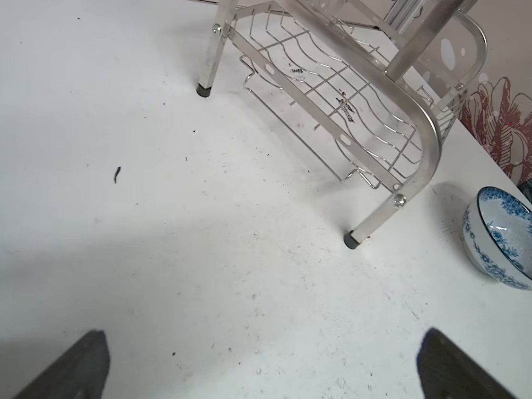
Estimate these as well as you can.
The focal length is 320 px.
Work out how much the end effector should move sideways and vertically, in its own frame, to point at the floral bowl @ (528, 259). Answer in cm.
It's 32.9 centimetres to the right and 18.6 centimetres down in the gripper's frame.
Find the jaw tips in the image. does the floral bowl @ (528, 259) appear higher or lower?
The floral bowl @ (528, 259) is higher in the image.
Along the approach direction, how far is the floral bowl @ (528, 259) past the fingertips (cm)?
About 23.1 centimetres, forward only.
